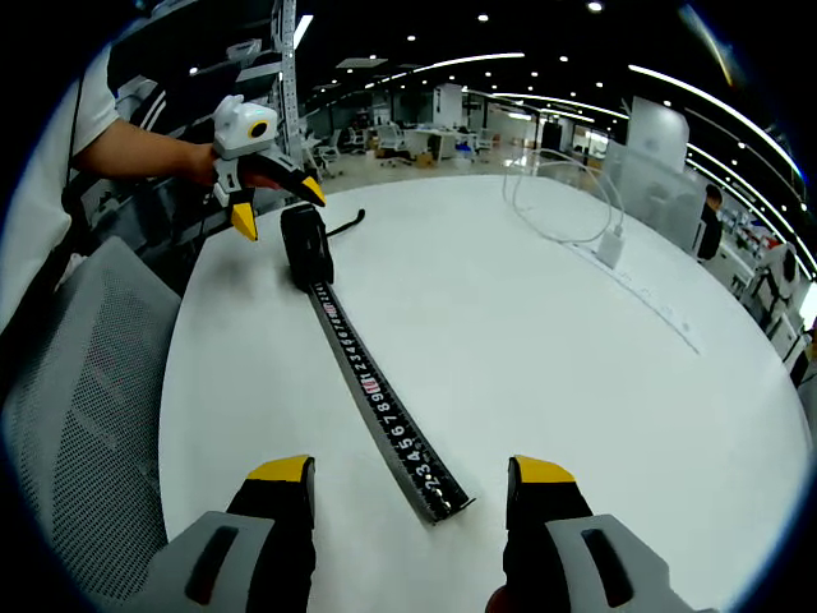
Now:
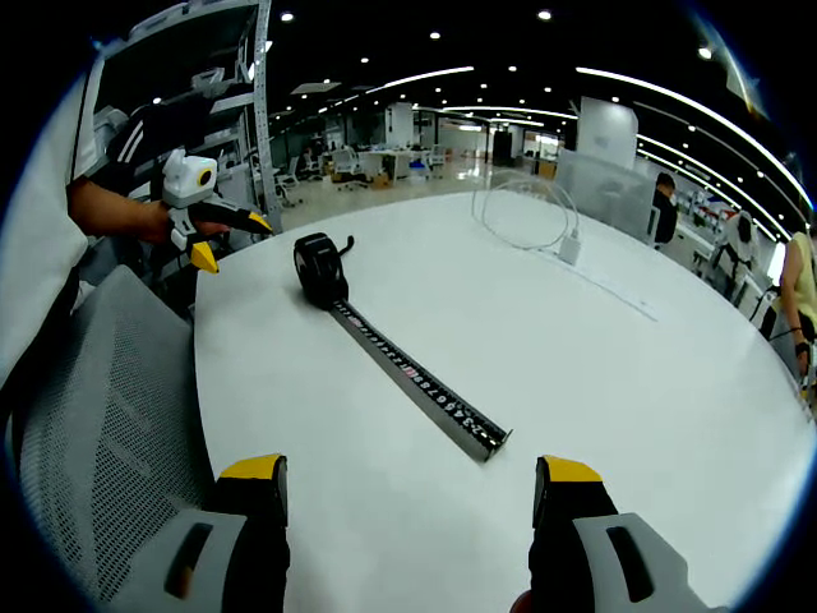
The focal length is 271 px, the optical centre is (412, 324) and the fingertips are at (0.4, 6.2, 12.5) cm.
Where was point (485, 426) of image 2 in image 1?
[444, 482]
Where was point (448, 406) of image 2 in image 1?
[404, 443]
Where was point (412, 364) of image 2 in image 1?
[377, 375]
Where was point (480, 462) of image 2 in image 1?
[428, 524]
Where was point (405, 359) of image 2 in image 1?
[370, 366]
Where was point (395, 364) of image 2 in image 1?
[355, 372]
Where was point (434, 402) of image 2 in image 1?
[386, 435]
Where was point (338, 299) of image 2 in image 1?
[321, 281]
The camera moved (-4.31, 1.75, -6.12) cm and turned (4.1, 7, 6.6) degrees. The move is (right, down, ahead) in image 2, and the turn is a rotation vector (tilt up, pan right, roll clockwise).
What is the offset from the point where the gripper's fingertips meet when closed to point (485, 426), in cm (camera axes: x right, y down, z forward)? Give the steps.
In image 1: (444, 482)
Lens distortion: too large to triangulate
Depth ≈ 18.7 cm
Right of the camera ≈ 5.5 cm
Down from the camera ≈ 7.7 cm
Offset = (right, down, depth) − fingertips = (5.5, 7.7, 18.7) − (0.4, 6.2, 12.5) = (5.1, 1.5, 6.2) cm
Between the fingers? no
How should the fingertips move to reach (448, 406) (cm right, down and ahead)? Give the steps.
In image 1: (404, 443)
Lens distortion: small
Corrected for the turn = (404, 443) rotated by (-4.1, -7, -6.6) degrees = (385, 470)
Disparity in y = 470 − 406 = 64 px
Pixels from centre = 470 − 324 = 146 px
Depth = (focal length × move down − pixels from centre × move ahead) / disparity = (271 × 1.75 − 146 × (-6.12)) / 64 = (474.25 − (-893.52)) / 64 = 1367.77 / 64 = 21.4 cm
Right of the camera ≈ 3.0 cm
Down from the camera ≈ 6.8 cm
Offset = (right, down, depth) − fingertips = (3.0, 6.8, 21.4) − (0.4, 6.2, 12.5) = (2.6, 0.6, 8.9) cm
Between the fingers? no
